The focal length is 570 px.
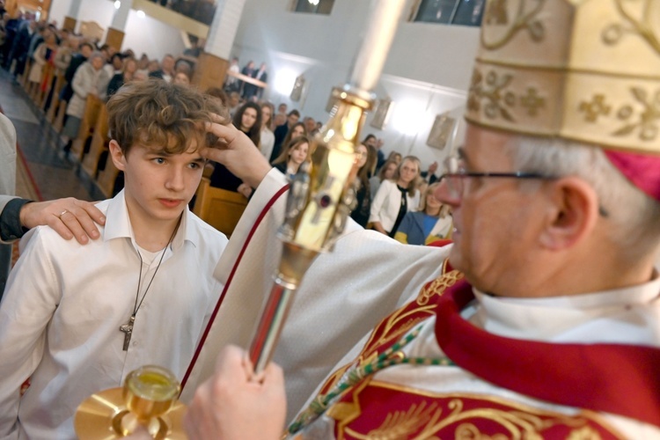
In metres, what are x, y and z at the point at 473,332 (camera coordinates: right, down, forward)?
(0.24, 0.19, 0.95)

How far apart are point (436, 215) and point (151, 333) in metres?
4.15

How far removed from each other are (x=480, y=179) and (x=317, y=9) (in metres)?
16.8

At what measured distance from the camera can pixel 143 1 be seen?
723 inches

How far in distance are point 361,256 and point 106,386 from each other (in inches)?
35.9

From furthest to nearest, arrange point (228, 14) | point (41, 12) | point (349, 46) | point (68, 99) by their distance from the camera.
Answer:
point (41, 12) → point (349, 46) → point (228, 14) → point (68, 99)

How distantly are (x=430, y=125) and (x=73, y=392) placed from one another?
37.5ft

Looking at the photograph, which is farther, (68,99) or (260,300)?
(68,99)

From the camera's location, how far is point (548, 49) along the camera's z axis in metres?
0.81

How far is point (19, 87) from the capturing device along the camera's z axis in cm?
1281

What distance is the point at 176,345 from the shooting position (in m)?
1.90

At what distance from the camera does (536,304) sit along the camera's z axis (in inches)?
36.2

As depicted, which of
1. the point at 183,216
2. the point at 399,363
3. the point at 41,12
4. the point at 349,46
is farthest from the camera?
the point at 41,12

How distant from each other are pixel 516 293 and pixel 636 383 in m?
0.21

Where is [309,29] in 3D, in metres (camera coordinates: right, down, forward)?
(-0.61, -5.58, 16.56)

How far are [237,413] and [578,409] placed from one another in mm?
499

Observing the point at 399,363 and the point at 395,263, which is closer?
the point at 399,363

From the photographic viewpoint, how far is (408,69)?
43.3 feet

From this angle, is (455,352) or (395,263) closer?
(455,352)

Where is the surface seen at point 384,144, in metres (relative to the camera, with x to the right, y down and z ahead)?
(1.29, -1.79, 13.48)

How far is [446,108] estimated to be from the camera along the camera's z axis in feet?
39.9

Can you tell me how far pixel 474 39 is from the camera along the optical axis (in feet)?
37.8

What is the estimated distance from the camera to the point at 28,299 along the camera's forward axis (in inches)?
64.1
